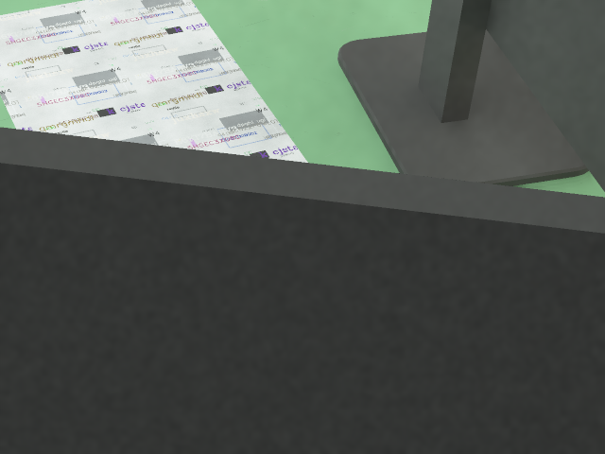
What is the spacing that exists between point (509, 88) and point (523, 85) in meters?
0.015

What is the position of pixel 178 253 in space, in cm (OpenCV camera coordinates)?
(-4.6, 1.0, 46.4)

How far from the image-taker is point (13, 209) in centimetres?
45.7

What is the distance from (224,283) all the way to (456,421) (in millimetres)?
116

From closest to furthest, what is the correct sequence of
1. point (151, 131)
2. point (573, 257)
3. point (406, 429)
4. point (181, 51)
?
point (573, 257) → point (406, 429) → point (151, 131) → point (181, 51)

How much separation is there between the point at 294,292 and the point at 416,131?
0.606m

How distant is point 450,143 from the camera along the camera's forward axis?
1.052m

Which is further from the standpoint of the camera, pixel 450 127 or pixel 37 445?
pixel 450 127

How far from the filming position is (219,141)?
1.047 metres

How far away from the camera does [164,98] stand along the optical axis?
1086 millimetres

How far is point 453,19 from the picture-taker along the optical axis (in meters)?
1.015

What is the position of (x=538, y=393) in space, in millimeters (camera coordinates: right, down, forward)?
(93, 66, 496)

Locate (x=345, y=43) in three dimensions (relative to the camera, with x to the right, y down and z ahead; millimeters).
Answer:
(40, -168, 1152)

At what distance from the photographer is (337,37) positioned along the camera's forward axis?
1.177 metres

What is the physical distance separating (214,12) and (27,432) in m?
0.714

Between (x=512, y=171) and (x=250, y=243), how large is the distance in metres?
0.606

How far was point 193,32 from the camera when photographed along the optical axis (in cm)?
116.5

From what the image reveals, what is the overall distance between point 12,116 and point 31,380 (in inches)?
22.42

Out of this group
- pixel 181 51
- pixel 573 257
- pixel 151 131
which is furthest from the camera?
pixel 181 51

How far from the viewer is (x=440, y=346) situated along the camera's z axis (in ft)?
1.587

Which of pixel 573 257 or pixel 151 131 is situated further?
pixel 151 131

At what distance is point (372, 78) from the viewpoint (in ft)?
3.653
